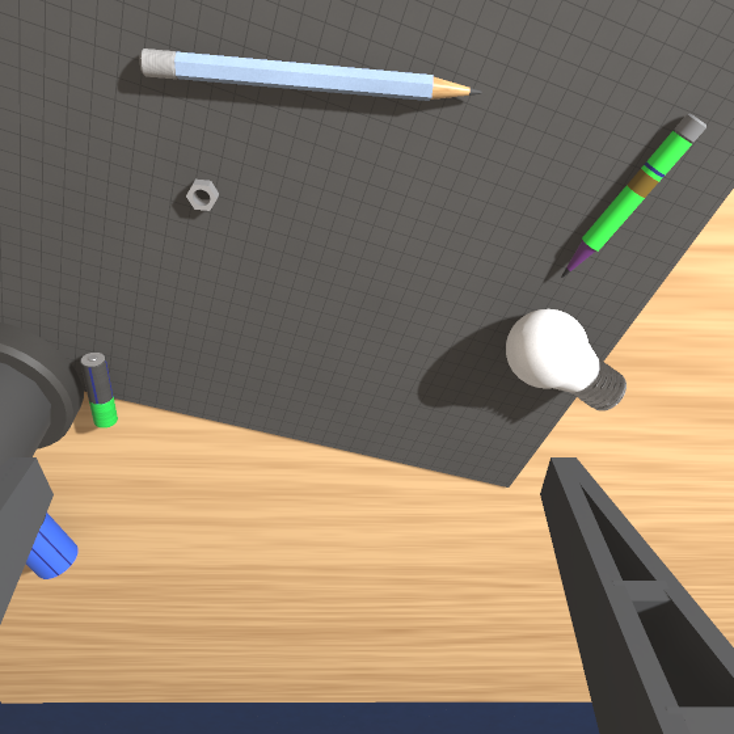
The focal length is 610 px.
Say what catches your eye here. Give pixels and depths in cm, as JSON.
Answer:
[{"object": "nut", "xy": [199, 202], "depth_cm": 30.1}, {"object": "pen", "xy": [638, 188], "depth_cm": 29.3}, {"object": "bulb", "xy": [561, 359], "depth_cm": 31.8}, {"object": "battery", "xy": [98, 389], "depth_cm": 36.3}, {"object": "pencil", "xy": [298, 76], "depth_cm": 26.0}]

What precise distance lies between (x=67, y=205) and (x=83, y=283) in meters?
0.046

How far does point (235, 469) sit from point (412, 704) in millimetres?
2558

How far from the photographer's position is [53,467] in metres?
0.428

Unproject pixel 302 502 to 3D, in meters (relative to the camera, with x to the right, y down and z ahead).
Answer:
(-0.049, 0.102, 0.457)

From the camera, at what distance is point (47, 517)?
446mm

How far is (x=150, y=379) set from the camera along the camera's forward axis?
0.377 meters

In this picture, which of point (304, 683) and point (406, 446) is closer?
point (406, 446)

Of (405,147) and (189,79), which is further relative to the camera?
(405,147)

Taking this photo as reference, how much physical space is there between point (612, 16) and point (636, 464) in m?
0.296

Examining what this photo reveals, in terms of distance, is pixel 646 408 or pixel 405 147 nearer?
pixel 405 147

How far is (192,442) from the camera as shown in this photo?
0.415m

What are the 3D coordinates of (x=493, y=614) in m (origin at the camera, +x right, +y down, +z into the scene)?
(0.117, 0.228, 0.563)

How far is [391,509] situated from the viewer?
0.464 meters

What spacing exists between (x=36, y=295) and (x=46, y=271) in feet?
0.060

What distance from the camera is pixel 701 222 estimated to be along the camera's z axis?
1.037 ft

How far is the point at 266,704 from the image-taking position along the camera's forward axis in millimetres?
2560

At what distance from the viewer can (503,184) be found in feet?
0.989
